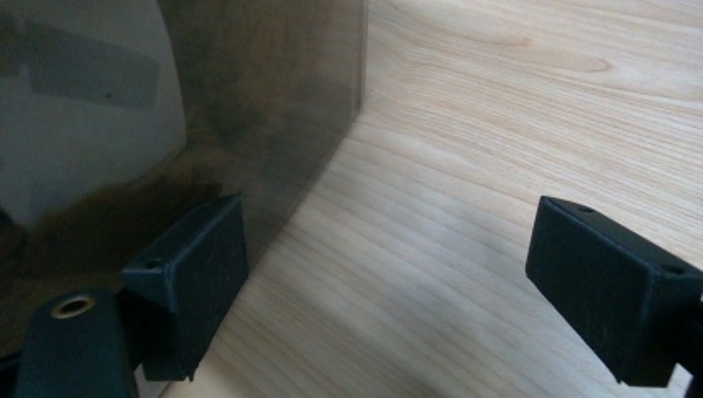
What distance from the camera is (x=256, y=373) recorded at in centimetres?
12.0

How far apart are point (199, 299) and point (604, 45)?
22.9 cm

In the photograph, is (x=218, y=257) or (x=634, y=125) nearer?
(x=218, y=257)

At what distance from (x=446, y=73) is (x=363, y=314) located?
0.436 ft

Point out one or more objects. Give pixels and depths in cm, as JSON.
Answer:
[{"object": "wall", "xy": [251, 100], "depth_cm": 11.3}]

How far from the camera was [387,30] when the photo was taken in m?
0.217

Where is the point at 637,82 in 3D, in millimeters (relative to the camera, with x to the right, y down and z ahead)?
(141, -57, 175)

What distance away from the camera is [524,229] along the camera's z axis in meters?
0.139

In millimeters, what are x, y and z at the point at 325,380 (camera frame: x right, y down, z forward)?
(-8, 60, 118)

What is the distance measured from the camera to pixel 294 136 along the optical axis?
0.139 metres

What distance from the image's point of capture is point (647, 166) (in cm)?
14.9

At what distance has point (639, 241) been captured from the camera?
7.1 centimetres

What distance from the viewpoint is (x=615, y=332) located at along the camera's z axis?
7.0cm

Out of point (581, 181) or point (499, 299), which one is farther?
point (581, 181)

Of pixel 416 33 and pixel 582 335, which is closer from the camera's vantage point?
pixel 582 335

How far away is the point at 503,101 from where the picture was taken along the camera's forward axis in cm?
17.6

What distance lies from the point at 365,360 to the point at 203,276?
0.227 feet

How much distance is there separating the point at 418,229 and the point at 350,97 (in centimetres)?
6.9
